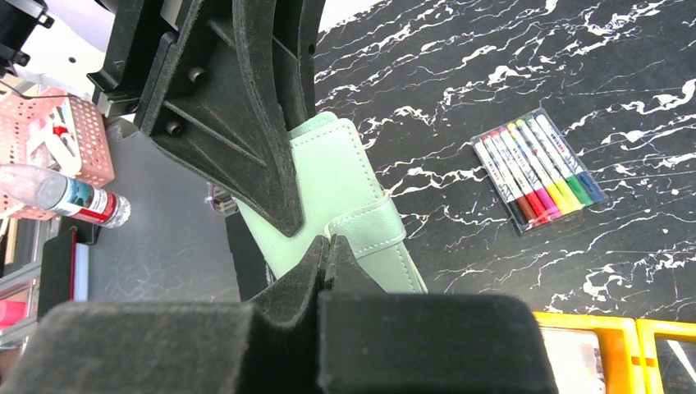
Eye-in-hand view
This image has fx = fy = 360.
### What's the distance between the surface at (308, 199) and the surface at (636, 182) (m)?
Looks like 0.440 m.

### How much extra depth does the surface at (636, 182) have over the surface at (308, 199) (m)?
Just about 0.254 m.

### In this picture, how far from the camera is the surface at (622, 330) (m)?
0.311 m.

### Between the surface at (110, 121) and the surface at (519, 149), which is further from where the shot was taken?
The surface at (110, 121) is the farther one.

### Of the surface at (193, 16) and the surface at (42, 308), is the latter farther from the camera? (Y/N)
Y

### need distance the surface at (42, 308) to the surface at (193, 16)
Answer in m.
0.739 m

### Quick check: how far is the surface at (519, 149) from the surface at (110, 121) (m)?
Just about 0.848 m.

